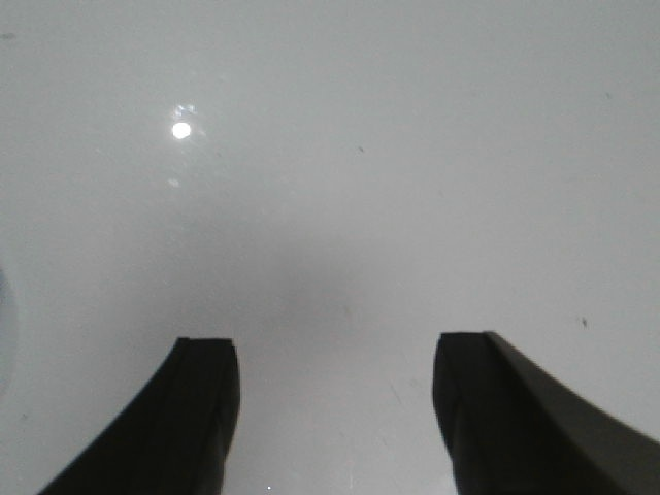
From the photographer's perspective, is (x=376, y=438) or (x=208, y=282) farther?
(x=208, y=282)

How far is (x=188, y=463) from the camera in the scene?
0.244 ft

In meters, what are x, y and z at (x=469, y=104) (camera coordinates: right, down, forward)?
(0.105, -0.096, 0.374)

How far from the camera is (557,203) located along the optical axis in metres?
0.353

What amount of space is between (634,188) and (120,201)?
1.163ft

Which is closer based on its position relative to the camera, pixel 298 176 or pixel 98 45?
pixel 298 176

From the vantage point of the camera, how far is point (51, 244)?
334mm

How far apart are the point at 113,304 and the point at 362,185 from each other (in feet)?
0.592

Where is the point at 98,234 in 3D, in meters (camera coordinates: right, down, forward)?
(-0.150, -0.001, 0.337)

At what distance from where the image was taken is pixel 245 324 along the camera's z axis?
1.057ft

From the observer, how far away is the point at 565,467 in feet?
0.234

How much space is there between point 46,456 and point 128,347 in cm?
7.4

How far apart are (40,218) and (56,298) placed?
57mm

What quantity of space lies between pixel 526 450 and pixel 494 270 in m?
0.271

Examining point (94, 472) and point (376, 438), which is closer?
point (94, 472)

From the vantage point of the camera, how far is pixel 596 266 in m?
0.340

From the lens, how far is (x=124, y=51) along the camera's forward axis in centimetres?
37.9

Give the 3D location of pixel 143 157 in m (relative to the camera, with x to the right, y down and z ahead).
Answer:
(-0.127, -0.054, 0.354)

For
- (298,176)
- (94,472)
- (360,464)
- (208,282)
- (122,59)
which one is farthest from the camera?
(122,59)

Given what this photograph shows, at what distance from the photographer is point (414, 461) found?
0.989ft

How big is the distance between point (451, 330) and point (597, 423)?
9.99 inches

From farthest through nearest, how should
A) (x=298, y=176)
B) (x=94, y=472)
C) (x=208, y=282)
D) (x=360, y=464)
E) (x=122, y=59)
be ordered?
(x=122, y=59)
(x=298, y=176)
(x=208, y=282)
(x=360, y=464)
(x=94, y=472)

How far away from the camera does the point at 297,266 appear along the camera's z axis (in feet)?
1.096
